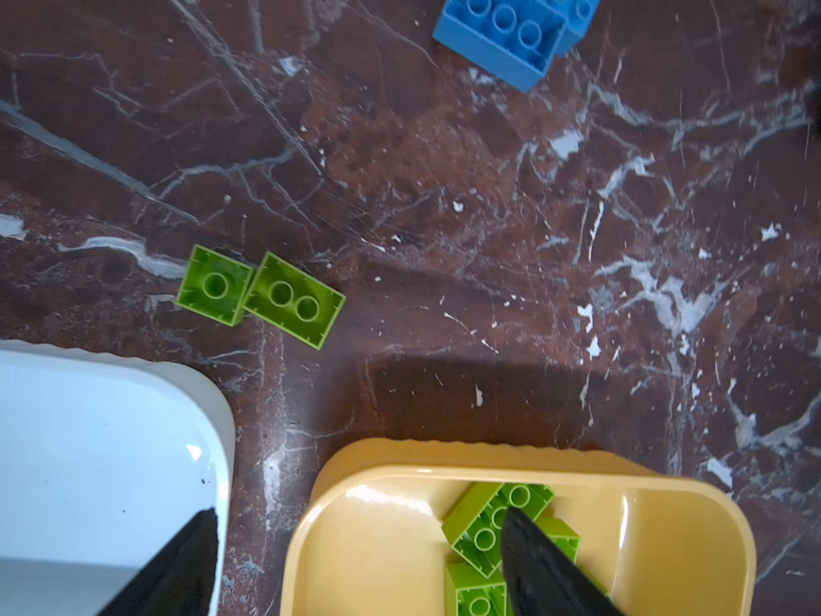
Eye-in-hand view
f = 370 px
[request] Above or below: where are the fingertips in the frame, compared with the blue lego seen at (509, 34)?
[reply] below
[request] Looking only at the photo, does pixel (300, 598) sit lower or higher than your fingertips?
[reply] lower
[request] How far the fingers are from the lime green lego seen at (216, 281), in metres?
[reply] 0.147
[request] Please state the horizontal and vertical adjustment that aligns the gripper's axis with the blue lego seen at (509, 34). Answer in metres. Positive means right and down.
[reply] 0.087, -0.131
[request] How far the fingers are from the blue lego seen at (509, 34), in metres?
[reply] 0.241
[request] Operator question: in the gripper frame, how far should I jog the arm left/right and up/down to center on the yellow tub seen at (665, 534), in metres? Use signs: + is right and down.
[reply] 0.195, 0.126
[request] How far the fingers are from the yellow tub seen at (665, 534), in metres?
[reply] 0.247
